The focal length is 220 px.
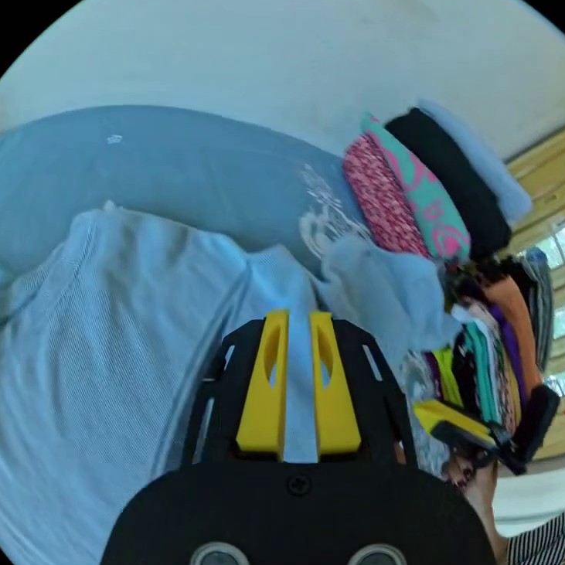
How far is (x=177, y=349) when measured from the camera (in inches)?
8.32

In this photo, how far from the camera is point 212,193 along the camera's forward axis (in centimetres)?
33.6

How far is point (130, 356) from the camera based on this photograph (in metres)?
0.184

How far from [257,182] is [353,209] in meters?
0.297

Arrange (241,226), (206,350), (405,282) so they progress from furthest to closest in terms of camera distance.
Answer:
(405,282), (241,226), (206,350)

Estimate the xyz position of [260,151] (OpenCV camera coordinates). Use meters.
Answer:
(-0.056, -0.311, 0.475)

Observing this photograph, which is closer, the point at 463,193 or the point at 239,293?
the point at 239,293

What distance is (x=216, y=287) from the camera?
0.264 metres

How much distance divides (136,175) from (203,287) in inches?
8.72

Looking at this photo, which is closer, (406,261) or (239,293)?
(239,293)

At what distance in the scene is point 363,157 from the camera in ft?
1.859

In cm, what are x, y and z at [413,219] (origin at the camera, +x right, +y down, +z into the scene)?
(32.5, -17.1, 48.7)

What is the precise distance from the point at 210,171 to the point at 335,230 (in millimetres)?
281

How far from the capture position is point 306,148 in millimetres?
632

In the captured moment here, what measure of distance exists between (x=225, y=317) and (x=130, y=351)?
0.114 metres

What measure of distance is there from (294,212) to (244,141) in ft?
0.767

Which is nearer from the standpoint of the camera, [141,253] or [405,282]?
[141,253]

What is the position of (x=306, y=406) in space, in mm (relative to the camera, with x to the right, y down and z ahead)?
(29, 153, 242)

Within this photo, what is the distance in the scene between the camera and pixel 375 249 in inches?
18.37

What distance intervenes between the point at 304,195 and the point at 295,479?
0.499 meters

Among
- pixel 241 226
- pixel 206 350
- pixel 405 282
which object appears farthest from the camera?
pixel 405 282

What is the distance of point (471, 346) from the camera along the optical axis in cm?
39.0

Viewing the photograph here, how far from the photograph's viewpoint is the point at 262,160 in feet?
1.507
